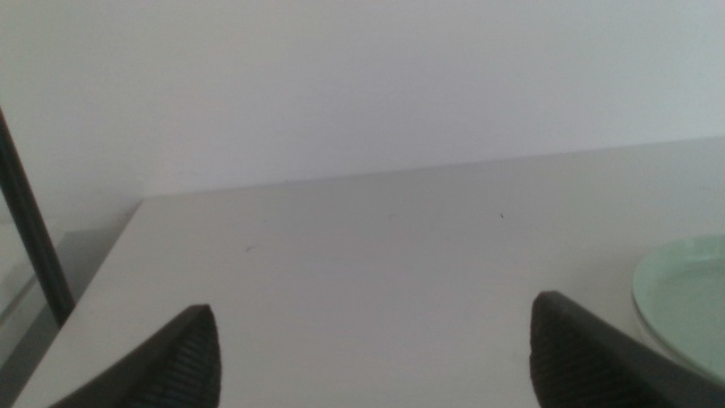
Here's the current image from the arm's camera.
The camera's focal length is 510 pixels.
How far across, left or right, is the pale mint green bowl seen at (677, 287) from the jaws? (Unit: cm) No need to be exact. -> Just about 25 cm right.
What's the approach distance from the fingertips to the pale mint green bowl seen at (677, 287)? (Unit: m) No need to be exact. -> About 0.25 m along the axis.
